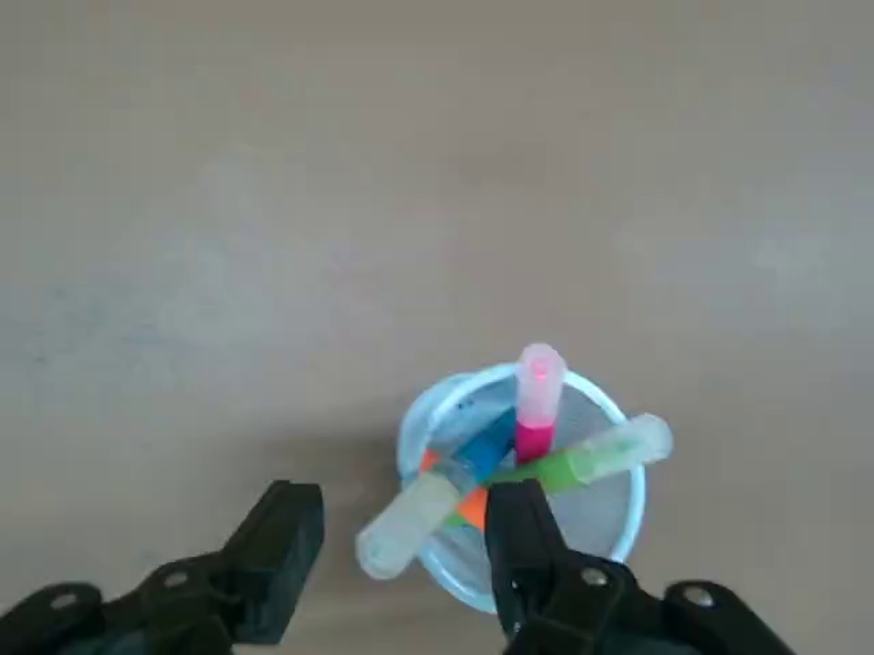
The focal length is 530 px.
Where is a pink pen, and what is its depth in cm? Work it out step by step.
Position in the image: (538, 374)
Edge pixels: (517, 403), (558, 404)
Size in the image = sqrt((558 - 517)^2 + (404 - 403)^2) = 41 px
Actual size: about 1.4 cm
Depth = focal length * actual size / size in the image = 530 * 1.4 / 41 = 18.1 cm
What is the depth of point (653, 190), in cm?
31.0
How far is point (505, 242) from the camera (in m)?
0.29
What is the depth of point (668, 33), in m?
0.32
